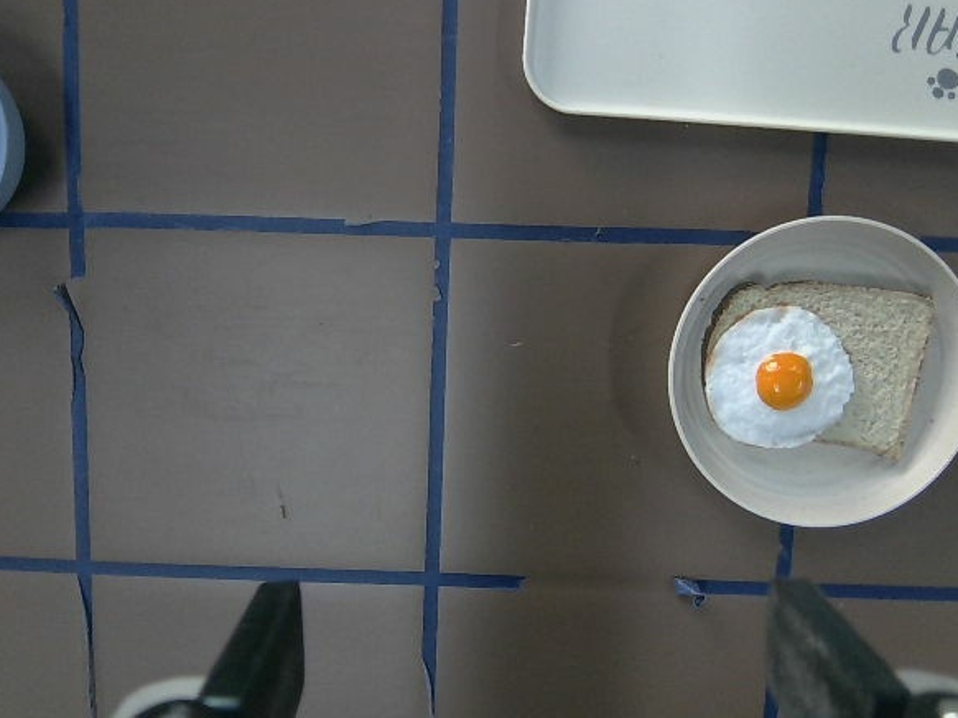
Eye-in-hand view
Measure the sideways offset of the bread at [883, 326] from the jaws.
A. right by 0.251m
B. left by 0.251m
A
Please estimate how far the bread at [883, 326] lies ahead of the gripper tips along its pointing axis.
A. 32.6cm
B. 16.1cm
A
